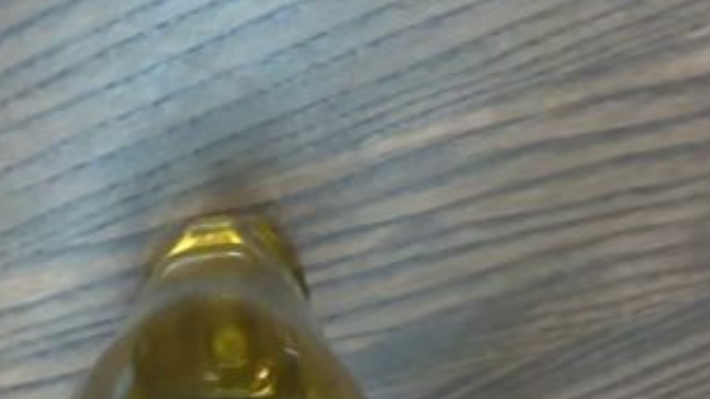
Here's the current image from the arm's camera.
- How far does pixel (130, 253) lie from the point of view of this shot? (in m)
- 0.208 meters
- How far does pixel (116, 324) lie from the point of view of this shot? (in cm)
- 20.9 centimeters
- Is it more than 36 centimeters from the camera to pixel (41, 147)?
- No
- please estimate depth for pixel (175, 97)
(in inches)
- 8.2 inches
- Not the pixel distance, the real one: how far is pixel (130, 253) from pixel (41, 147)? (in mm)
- 38 millimeters
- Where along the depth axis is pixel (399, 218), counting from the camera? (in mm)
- 220 millimeters
